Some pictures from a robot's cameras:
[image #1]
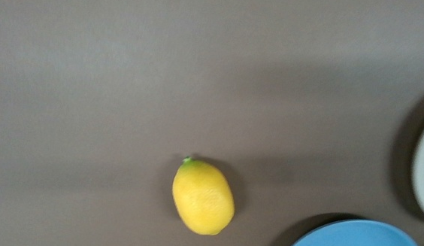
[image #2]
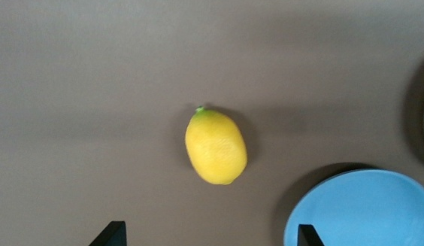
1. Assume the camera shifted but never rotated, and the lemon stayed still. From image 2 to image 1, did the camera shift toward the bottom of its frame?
No.
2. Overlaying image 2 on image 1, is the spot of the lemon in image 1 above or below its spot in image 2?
Below.
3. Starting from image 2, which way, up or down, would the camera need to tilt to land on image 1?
Up.
